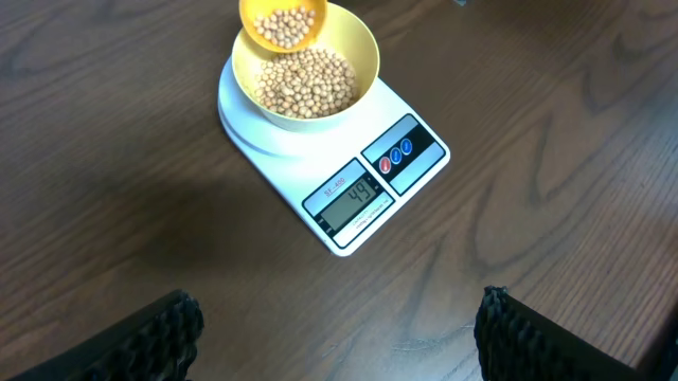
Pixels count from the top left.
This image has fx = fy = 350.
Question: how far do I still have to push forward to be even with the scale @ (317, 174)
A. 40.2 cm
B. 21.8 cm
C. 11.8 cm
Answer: B. 21.8 cm

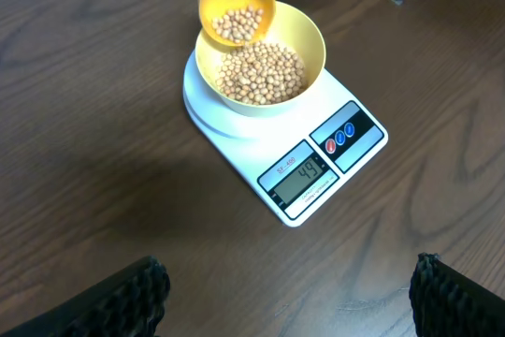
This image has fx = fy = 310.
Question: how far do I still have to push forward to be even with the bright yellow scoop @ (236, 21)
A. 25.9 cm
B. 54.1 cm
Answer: A. 25.9 cm

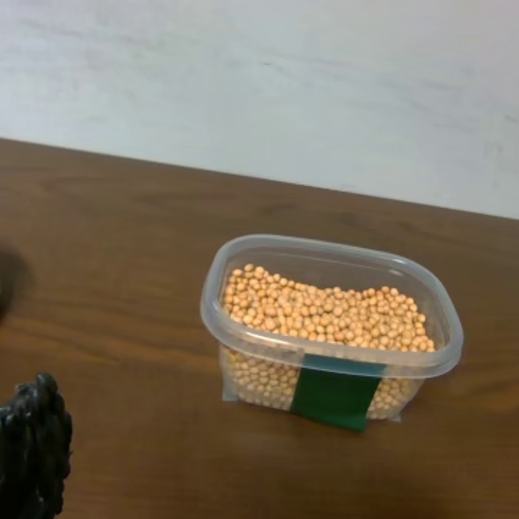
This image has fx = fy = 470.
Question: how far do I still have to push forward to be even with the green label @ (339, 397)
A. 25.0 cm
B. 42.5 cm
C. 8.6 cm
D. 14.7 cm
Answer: D. 14.7 cm

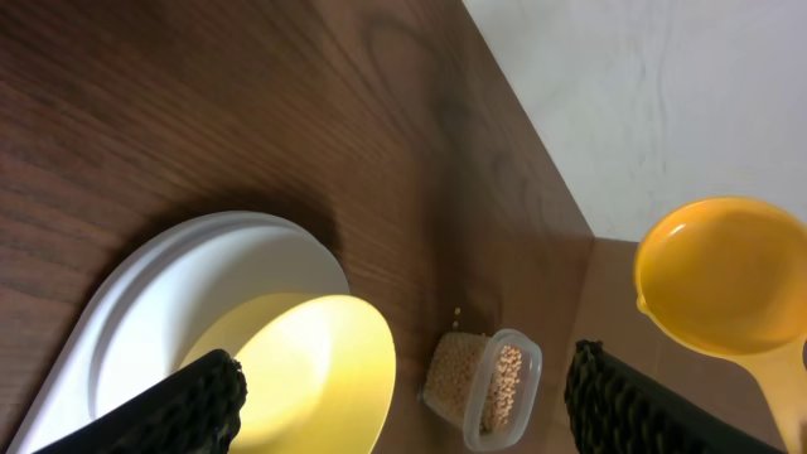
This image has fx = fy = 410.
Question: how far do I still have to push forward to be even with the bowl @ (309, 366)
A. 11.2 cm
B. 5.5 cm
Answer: A. 11.2 cm

